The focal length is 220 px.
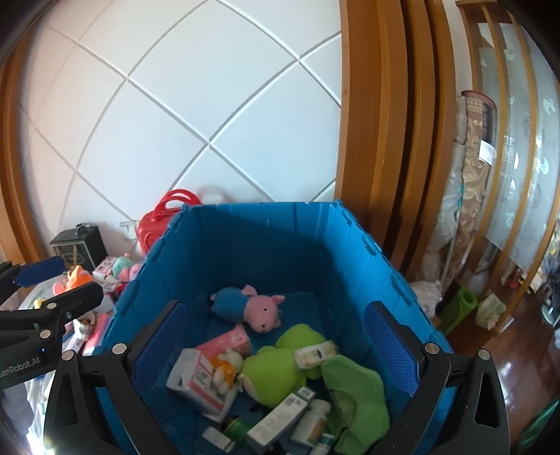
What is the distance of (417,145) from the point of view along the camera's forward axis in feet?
1.83

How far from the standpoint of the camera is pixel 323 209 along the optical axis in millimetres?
537

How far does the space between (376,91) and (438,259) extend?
774 millimetres

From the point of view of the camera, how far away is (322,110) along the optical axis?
0.62 m

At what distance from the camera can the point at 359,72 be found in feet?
1.51

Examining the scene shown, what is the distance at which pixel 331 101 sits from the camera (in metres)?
0.60

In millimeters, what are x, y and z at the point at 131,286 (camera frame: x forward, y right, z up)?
(241, -196, -65)

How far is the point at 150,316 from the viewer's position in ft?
0.86

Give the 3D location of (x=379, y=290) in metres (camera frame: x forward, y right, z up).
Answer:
(0.301, 0.160, -0.080)

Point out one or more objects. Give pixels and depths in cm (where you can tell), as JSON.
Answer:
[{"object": "bright green frog plush", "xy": [280, 364], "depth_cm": 35.1}, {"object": "white pill bottle", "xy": [313, 420], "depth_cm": 28.3}, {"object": "blue shirt", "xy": [230, 304], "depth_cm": 51.2}, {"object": "dark green bottle", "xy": [238, 427]}]

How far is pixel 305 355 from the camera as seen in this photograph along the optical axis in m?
0.35

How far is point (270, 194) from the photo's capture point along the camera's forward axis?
0.74 metres

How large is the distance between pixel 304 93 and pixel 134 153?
1.988ft

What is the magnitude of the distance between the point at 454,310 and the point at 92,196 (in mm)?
1827

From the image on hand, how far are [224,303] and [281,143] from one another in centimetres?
51.7

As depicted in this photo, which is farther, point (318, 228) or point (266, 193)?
point (266, 193)

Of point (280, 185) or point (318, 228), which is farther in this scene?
point (280, 185)

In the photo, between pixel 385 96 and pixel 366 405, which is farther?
pixel 385 96
